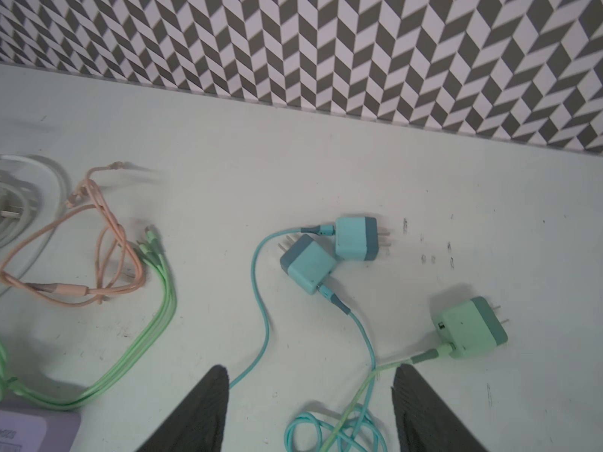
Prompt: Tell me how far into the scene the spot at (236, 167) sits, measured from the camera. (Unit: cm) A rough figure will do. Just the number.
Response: 35

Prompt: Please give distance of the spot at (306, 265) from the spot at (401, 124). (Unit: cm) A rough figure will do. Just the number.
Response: 28

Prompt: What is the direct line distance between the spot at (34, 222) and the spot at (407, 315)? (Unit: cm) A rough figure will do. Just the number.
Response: 46

